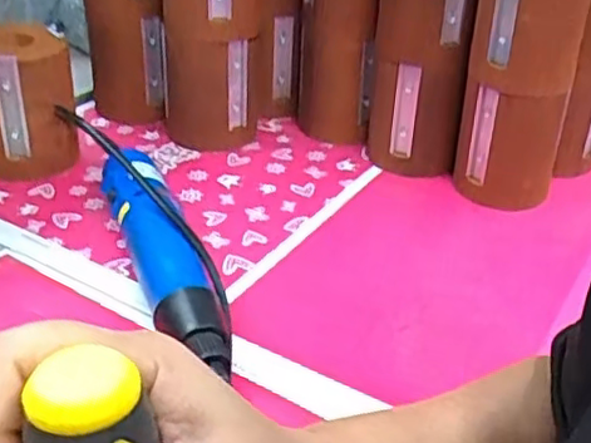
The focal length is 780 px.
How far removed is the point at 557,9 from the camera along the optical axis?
0.53m

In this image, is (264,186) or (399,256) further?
(264,186)

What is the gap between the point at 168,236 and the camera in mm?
502

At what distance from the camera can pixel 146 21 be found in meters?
0.66

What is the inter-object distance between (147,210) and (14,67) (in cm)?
15.4

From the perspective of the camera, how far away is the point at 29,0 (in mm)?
783

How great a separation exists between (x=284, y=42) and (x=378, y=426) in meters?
0.48

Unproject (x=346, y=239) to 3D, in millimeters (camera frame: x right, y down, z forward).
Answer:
(37, 13, 558)

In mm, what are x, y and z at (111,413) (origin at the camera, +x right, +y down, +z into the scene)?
(-41, 42, 177)

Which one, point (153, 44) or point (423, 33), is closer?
point (423, 33)

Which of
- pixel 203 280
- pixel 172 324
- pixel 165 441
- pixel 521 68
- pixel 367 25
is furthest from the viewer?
pixel 367 25

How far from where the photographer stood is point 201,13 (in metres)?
0.61

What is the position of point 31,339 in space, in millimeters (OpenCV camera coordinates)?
(-62, 28, 191)

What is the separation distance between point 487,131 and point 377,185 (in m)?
0.10

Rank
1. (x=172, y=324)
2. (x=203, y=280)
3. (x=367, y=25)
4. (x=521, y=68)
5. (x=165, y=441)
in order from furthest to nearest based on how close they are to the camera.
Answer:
(x=367, y=25), (x=521, y=68), (x=203, y=280), (x=172, y=324), (x=165, y=441)

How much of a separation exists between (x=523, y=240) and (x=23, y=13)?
53.4 centimetres

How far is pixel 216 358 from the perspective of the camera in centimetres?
42.3

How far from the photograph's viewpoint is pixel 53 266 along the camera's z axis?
52.9 centimetres

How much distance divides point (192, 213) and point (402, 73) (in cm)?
19.4

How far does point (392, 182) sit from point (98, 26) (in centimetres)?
28.7

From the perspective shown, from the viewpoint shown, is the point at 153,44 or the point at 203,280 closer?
the point at 203,280

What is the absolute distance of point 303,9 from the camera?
66.7 cm

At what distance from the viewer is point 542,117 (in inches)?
22.42
